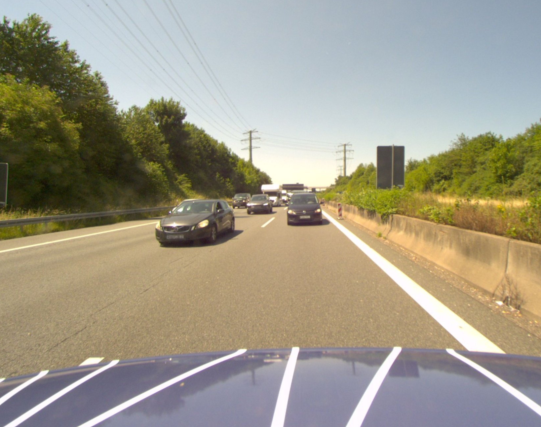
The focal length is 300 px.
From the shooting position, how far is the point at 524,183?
32.1m

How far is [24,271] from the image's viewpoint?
786 cm

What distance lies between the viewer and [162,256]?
8989mm

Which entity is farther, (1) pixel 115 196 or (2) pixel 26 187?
(1) pixel 115 196

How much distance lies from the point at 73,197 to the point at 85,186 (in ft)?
9.53

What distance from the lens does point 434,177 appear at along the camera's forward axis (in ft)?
188

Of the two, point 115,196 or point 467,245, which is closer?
point 467,245

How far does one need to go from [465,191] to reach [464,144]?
12.7 metres

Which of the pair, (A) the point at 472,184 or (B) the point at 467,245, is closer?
(B) the point at 467,245

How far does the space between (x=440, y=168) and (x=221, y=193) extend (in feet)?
143

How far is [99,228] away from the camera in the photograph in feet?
59.9

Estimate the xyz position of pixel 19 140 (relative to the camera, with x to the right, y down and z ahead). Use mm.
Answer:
(-13673, -4075, 17708)

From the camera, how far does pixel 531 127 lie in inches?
1665

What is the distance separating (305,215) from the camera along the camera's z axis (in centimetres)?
1487

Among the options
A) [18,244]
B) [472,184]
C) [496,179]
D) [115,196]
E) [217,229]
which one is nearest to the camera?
[217,229]

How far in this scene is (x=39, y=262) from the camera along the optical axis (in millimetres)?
8982

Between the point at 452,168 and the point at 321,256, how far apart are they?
56014 millimetres

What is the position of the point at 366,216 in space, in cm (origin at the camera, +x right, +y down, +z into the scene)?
(433, 12, 1310)

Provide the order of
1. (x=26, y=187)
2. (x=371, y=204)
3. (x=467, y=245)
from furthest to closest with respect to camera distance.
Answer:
(x=26, y=187) > (x=371, y=204) > (x=467, y=245)

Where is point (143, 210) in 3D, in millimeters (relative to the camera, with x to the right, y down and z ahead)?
(-10024, -269, 25210)

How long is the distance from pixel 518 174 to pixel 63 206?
47.5m

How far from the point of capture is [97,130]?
27.7m

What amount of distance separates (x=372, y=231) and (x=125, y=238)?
10254 mm
